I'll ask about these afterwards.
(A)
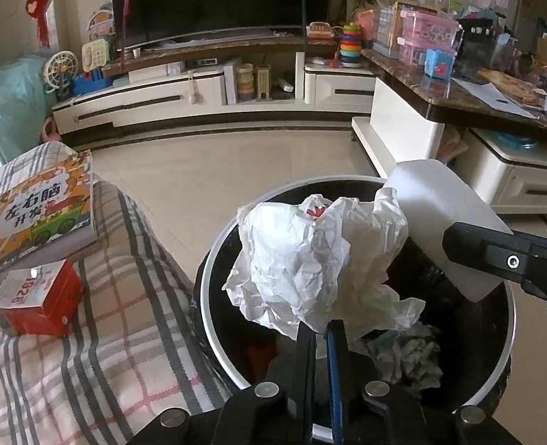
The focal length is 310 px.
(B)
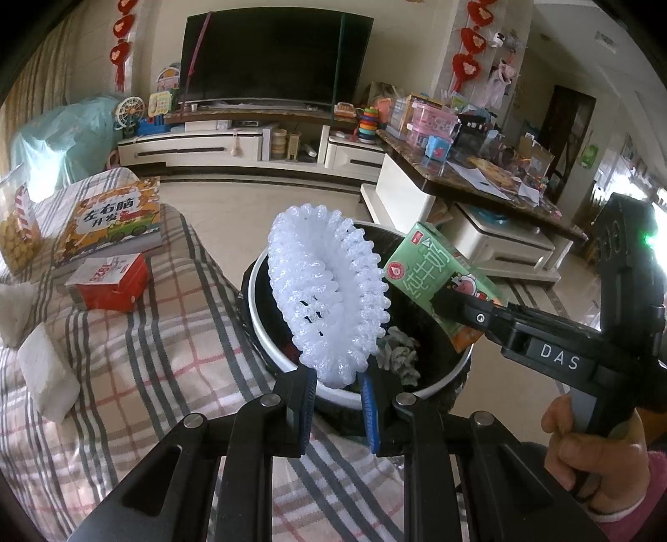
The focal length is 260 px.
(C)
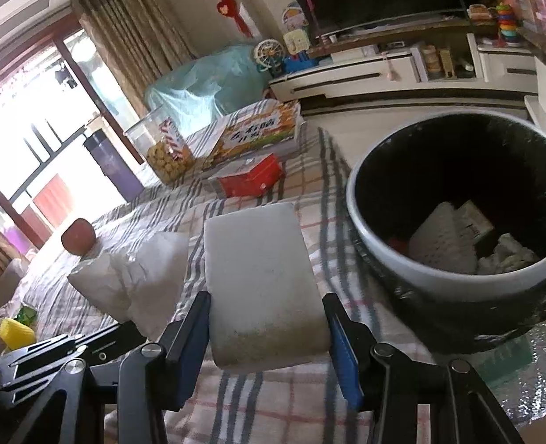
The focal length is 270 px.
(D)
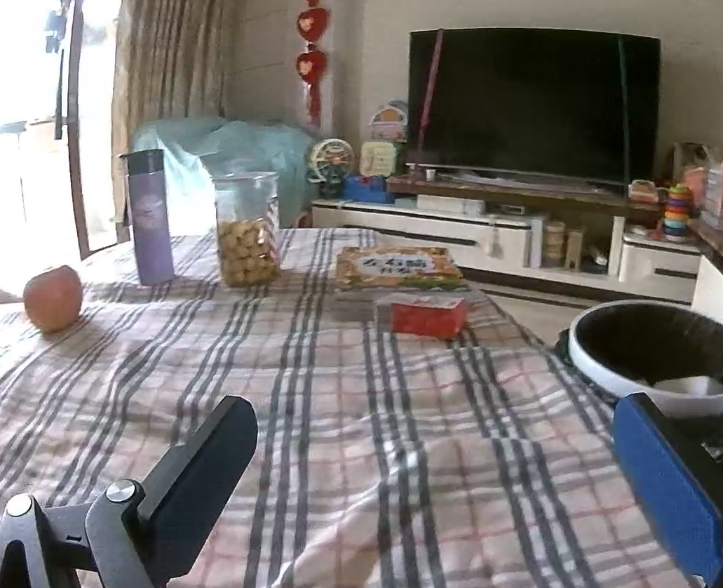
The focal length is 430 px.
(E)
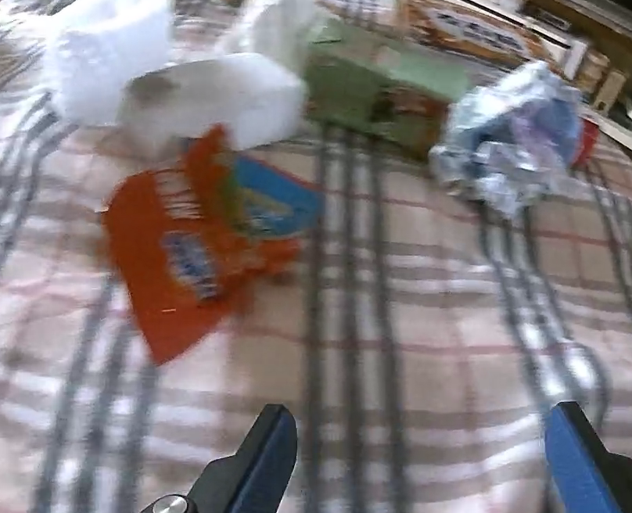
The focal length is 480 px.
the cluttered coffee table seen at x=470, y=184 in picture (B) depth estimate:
0.766 m
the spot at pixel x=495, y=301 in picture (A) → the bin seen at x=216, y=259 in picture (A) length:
0.188 m
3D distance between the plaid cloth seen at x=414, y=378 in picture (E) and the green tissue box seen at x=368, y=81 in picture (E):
0.146 m
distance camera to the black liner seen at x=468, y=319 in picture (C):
0.111 m
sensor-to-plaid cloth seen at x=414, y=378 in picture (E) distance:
0.156 m
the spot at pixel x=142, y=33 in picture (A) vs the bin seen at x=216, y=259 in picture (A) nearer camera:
The bin seen at x=216, y=259 in picture (A)
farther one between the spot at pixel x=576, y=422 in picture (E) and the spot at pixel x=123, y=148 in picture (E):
The spot at pixel x=123, y=148 in picture (E)
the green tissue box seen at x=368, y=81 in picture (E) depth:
0.226 m
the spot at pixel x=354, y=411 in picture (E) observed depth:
0.145 m
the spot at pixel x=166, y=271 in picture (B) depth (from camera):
0.210 m
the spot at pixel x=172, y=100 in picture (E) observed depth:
0.195 m
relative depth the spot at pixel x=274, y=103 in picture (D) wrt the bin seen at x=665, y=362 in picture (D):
2.222 m
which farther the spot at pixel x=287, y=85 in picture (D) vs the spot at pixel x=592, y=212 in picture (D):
The spot at pixel x=287, y=85 in picture (D)
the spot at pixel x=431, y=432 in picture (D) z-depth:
0.299 m
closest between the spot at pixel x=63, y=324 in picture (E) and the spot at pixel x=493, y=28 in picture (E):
The spot at pixel x=63, y=324 in picture (E)
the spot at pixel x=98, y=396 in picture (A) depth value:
0.141 m
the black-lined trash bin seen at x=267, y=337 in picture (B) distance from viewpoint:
0.165 m
